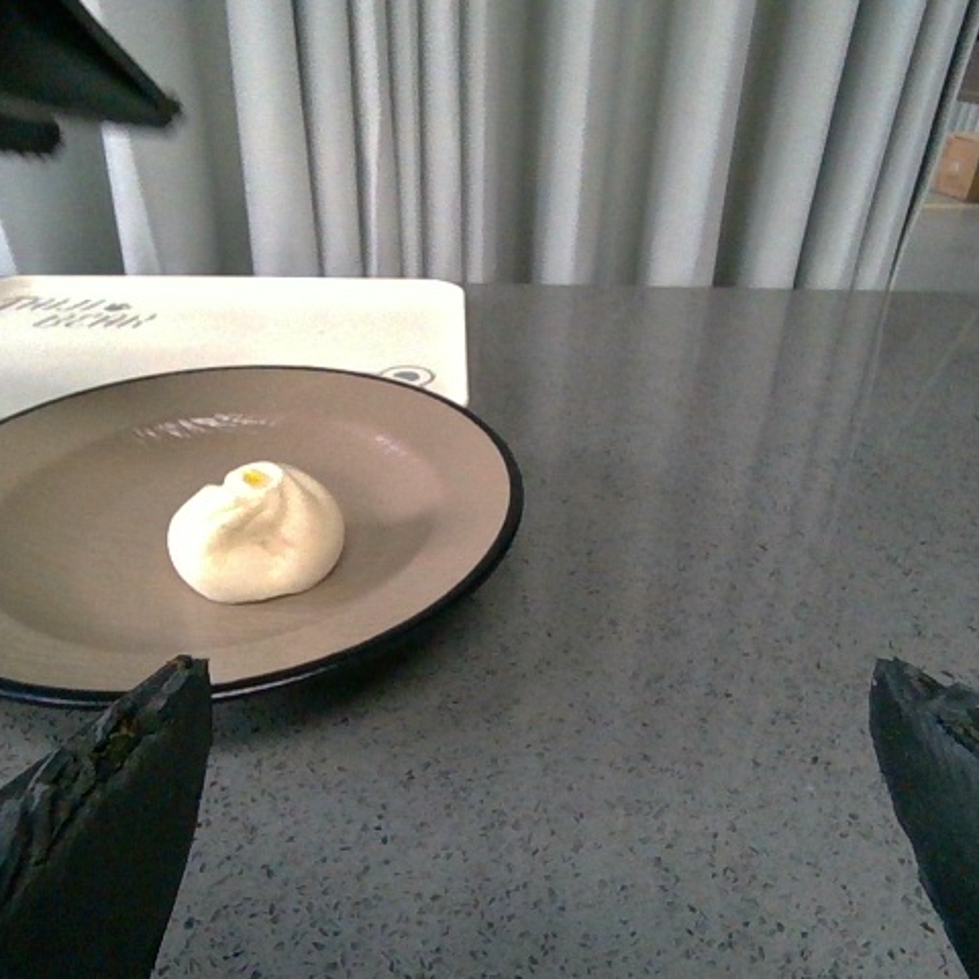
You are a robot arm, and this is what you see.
### is the plate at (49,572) left of the jaws
1) No 2) Yes
2

### How far does the camera sit from the bun?
1) 36.9 cm 2) 18.8 cm 3) 26.3 cm
3

### Relative to the hand, does the bun fall on the left or right?
1) left 2) right
1

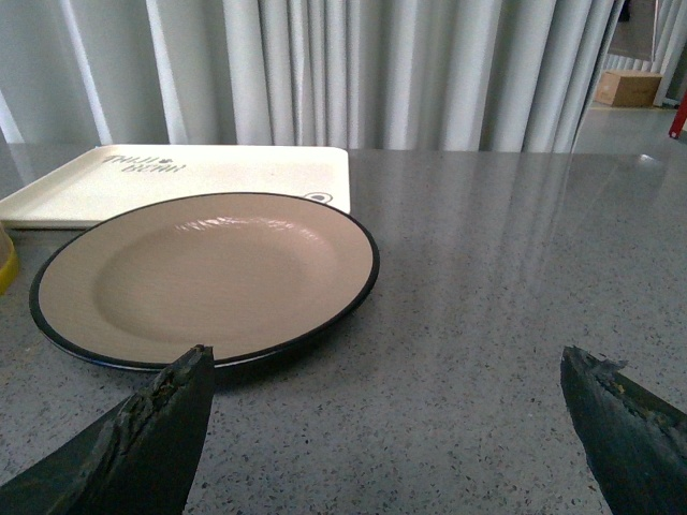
### is the plate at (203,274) left of the jaws
1) No 2) Yes
2

### How far does the camera sit from the plate?
1) 15.9 cm 2) 33.4 cm 3) 7.5 cm
2

